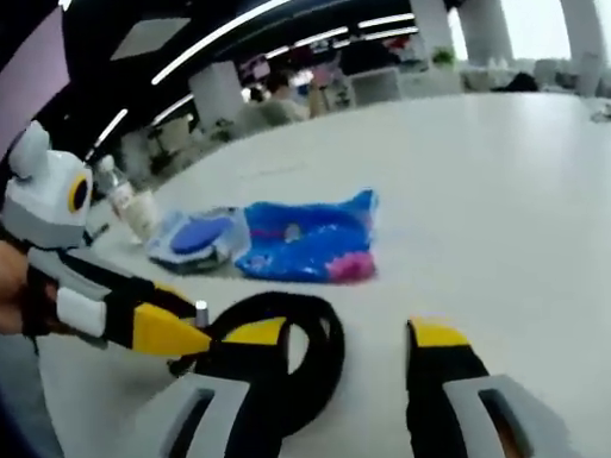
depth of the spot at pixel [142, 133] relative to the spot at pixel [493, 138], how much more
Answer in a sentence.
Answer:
The spot at pixel [142, 133] is farther by 410.9 centimetres.
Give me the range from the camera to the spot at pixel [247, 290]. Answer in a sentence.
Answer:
The spot at pixel [247, 290] sits about 21.2 centimetres away.
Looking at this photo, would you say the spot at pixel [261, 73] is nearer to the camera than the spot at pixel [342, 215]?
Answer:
Nope.
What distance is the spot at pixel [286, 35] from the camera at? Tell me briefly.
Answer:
Estimated at 406.5 centimetres.
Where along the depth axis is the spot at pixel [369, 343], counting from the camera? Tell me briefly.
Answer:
About 13.4 centimetres from the camera.
